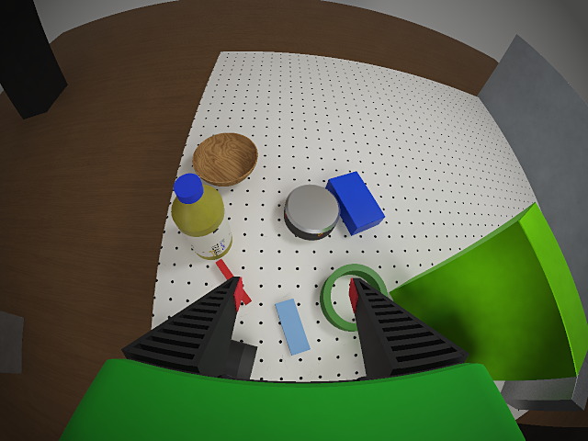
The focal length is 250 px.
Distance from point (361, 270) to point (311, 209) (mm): 116 millimeters
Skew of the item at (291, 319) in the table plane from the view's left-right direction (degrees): 72 deg
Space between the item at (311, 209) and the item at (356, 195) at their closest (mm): 6 millimeters
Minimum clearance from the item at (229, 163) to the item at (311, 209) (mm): 69 millimeters
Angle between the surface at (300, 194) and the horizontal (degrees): 1 deg
